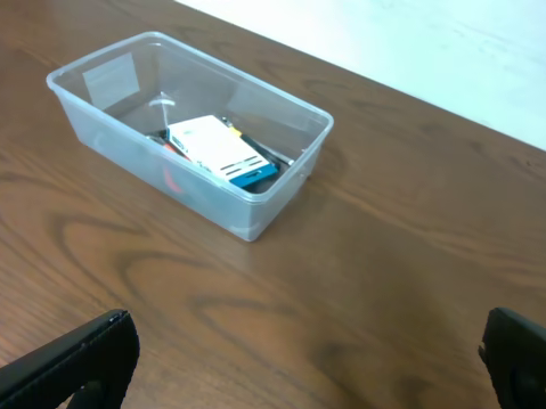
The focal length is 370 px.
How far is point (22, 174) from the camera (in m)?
0.455
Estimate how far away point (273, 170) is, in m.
0.501
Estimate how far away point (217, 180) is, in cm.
37.8
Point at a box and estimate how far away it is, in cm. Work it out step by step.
Pixel: (148, 84)
Endpoints: (149, 184), (212, 57)
Apparent size = sqrt((212 - 149)**2 + (184 - 57)**2) = 142 px
Physical size ~ 19.7 cm
Depth = focal length * physical size / apparent size = 370 * 19.7 / 142 = 51.3 cm
